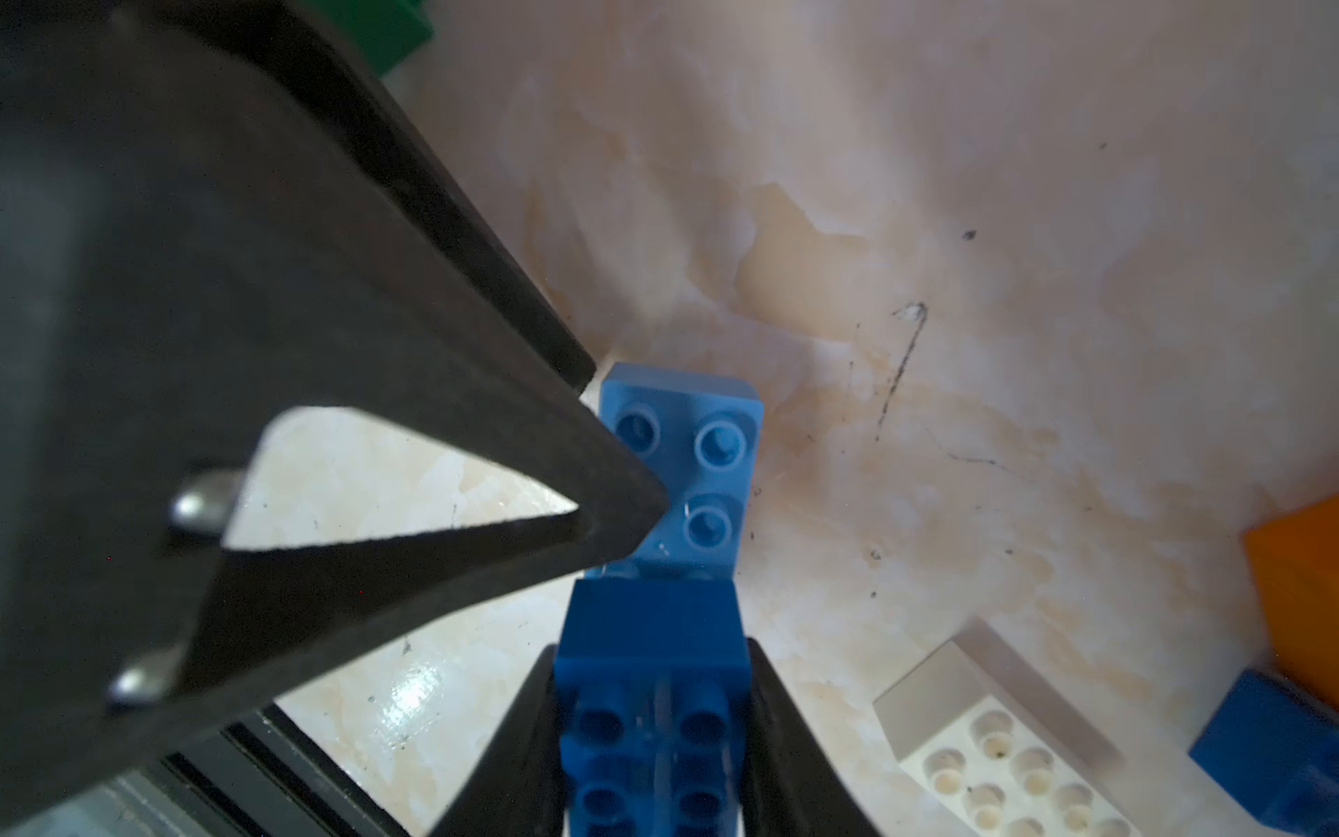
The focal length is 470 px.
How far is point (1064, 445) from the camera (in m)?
0.126
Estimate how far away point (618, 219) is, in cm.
11.9
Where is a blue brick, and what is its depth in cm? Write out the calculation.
Position in the image: (653, 675)
Edges: (560, 707), (747, 707)
Size in pixels = 747 - 560 = 187 px
Physical size: about 3.1 cm
Depth = focal length * physical size / size in pixels = 470 * 3.1 / 187 = 7.8 cm
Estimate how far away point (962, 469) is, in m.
0.129
